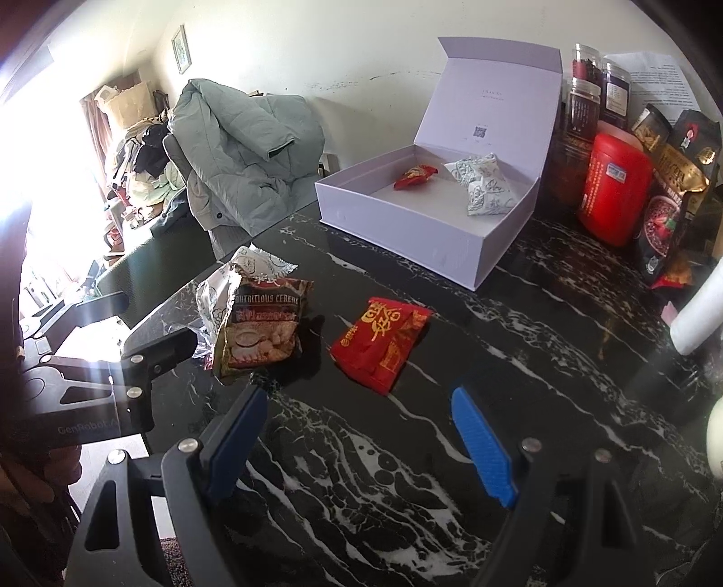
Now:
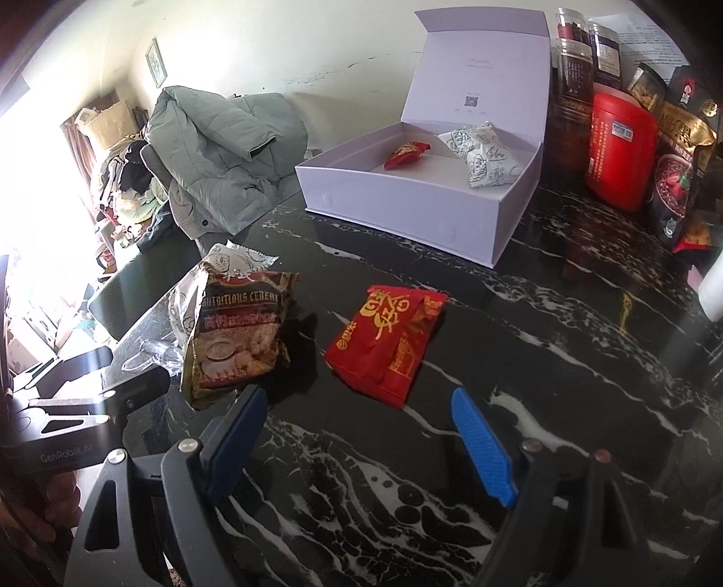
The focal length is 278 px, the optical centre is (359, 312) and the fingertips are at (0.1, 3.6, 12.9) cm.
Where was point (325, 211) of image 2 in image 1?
[337, 226]
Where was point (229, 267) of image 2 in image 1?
[255, 270]
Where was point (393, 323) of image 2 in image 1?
[386, 330]
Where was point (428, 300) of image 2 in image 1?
[416, 313]
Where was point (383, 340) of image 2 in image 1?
[377, 342]
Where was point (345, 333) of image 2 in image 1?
[348, 333]
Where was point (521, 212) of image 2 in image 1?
[510, 242]
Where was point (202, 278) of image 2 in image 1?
[234, 278]
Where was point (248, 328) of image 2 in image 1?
[272, 323]
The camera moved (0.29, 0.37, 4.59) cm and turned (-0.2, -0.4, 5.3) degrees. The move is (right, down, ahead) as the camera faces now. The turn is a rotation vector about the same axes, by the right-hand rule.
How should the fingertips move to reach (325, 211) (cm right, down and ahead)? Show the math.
In image 1: (337, 226)
Lens distortion: too large to triangulate
Depth by eye: about 29.6 cm
Right of the camera: about -3.8 cm
Down from the camera: about -11.3 cm
From the fingertips = (right, down, depth) - fingertips = (-3.8, -11.3, 29.6) - (0.1, 3.6, 12.9) = (-3.9, -14.9, 16.7) cm
Would closing now pinch that exact spot? no
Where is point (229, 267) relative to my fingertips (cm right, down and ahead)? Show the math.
In image 1: (255, 270)
Lens distortion: too large to triangulate
Depth by eye: about 20.2 cm
Right of the camera: about -10.3 cm
Down from the camera: about -3.6 cm
From the fingertips = (right, down, depth) - fingertips = (-10.3, -3.6, 20.2) - (0.1, 3.6, 12.9) = (-10.4, -7.2, 7.3) cm
Would closing now pinch that exact spot? no
